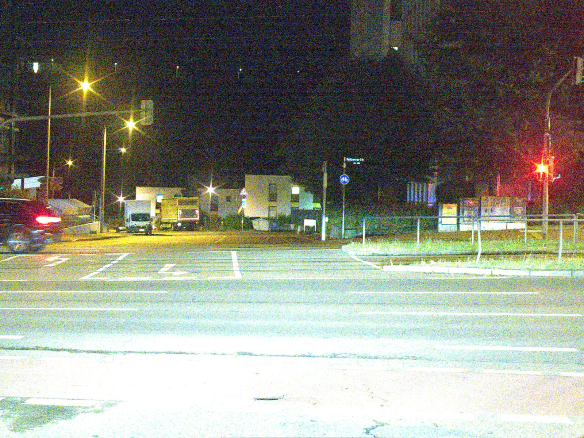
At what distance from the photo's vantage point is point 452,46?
207 ft

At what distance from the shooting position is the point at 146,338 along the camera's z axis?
547 inches

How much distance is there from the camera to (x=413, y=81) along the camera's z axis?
59.2 m

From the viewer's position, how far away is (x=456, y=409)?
952 cm

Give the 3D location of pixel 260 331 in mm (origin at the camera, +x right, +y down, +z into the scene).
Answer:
(-376, 1324, 14835)

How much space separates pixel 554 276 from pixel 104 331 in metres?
11.1

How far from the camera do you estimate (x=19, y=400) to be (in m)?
9.56

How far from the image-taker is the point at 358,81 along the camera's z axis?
5891cm

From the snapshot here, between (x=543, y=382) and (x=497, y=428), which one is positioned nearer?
(x=497, y=428)

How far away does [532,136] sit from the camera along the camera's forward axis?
55269mm

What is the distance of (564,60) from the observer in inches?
2064

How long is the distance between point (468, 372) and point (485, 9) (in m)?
42.7

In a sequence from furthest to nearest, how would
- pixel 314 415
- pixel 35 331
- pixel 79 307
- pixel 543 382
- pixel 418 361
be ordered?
pixel 79 307
pixel 35 331
pixel 418 361
pixel 543 382
pixel 314 415

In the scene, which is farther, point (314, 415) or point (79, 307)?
point (79, 307)

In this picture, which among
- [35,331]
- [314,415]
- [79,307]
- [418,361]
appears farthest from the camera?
[79,307]

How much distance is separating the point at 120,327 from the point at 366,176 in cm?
4414

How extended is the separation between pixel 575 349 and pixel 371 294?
6.74 m

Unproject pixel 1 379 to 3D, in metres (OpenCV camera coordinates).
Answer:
(-2.47, 1.35, 10.65)

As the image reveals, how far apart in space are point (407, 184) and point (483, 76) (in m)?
19.7

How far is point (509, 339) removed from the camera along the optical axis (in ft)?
47.0

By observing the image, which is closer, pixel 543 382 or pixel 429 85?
pixel 543 382

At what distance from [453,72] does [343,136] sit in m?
7.27

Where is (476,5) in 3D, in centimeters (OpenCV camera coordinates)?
(786, -901, 5311)
